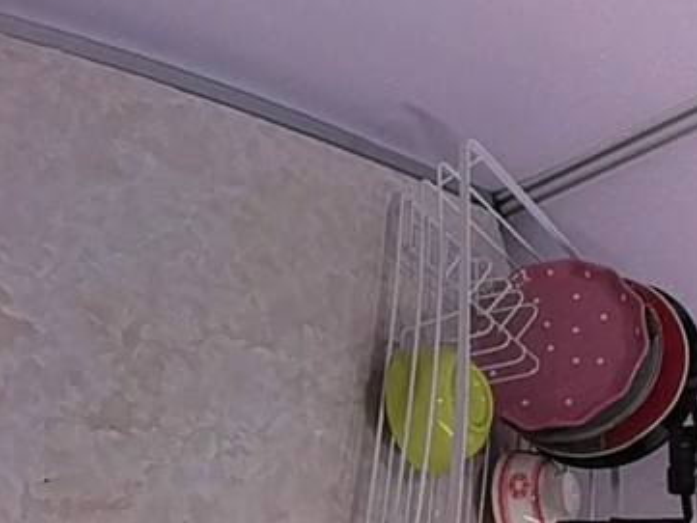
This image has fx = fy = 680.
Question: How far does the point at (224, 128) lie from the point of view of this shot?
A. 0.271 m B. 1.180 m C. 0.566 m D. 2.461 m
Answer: C.

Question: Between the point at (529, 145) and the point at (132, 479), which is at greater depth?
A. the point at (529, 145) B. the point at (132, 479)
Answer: A.

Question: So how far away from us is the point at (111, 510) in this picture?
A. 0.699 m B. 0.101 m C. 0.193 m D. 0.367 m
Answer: D.

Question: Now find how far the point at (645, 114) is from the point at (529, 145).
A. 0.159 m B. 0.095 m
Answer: A.

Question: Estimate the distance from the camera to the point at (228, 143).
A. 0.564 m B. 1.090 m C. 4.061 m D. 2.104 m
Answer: A.

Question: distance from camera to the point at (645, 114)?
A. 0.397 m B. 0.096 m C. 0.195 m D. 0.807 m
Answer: D.

